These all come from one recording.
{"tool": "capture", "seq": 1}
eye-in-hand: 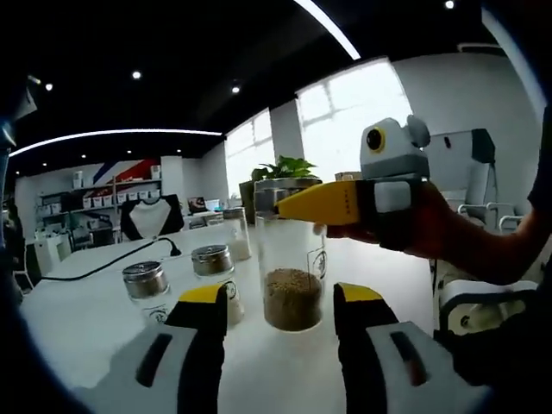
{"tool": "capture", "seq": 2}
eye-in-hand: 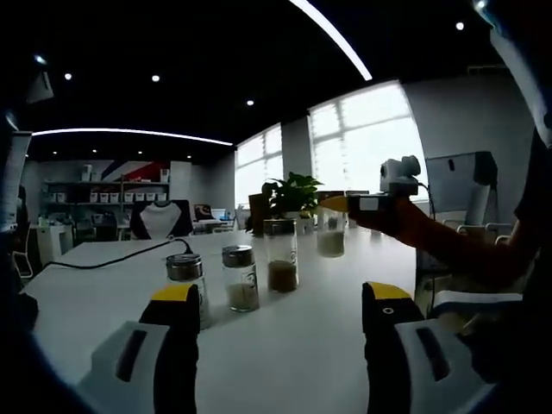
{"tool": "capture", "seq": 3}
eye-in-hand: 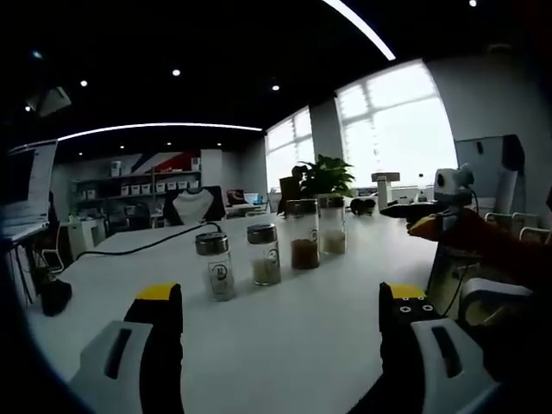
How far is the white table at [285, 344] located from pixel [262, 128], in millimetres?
4605
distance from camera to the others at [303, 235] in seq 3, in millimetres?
300
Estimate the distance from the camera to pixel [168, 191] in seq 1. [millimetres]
4279
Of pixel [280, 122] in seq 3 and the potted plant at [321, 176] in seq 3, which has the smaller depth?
potted plant at [321, 176] in seq 3
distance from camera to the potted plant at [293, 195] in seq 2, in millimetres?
1024
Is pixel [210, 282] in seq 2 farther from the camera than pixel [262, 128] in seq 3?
no
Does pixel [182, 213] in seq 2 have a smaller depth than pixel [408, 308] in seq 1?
no
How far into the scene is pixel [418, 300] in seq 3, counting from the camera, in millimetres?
67
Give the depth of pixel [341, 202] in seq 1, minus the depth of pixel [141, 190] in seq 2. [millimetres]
-3619
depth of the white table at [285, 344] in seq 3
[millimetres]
126
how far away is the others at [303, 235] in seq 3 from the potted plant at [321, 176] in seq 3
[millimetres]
768
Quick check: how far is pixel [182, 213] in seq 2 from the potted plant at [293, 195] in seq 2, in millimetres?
752
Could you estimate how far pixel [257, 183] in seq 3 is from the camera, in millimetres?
4858
